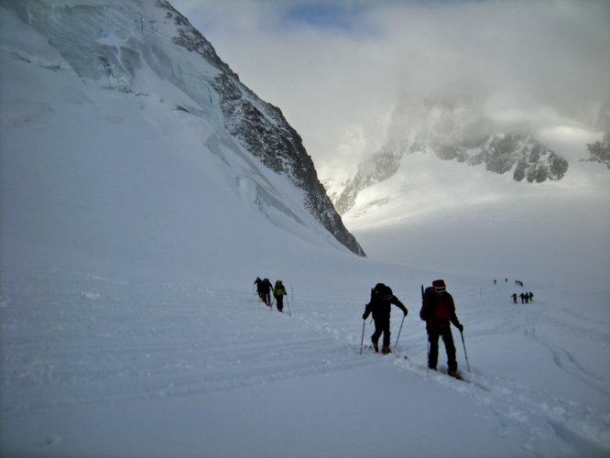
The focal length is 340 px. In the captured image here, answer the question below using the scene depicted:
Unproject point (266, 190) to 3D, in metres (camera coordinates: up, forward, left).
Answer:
(4.60, 41.09, 4.60)

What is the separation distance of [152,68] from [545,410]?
53.3 m

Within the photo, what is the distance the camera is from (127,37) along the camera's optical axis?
4409 cm

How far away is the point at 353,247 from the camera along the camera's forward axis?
6756 centimetres

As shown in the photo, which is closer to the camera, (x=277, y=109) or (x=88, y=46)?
(x=88, y=46)

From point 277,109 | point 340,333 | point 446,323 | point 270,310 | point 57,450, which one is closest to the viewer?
point 57,450

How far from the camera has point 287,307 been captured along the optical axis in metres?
15.9

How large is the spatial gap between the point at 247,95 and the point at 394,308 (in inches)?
2297

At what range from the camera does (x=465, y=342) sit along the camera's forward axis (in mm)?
9758

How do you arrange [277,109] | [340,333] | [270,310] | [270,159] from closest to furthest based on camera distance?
[340,333]
[270,310]
[270,159]
[277,109]

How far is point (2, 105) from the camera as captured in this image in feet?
84.9

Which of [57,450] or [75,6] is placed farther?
[75,6]

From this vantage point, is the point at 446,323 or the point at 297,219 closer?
the point at 446,323

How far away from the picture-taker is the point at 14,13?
3675 cm

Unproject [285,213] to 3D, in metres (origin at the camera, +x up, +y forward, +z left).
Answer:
(1.81, 40.72, 2.36)

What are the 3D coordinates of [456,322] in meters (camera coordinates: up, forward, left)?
(-1.84, 6.66, -2.97)

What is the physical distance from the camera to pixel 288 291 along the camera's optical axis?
66.9 feet

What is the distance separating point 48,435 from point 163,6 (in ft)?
248

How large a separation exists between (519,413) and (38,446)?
5395 millimetres

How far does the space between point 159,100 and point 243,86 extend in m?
31.8

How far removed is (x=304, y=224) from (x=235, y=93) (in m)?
30.2

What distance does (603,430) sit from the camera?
13.2ft

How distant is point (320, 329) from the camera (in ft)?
34.4
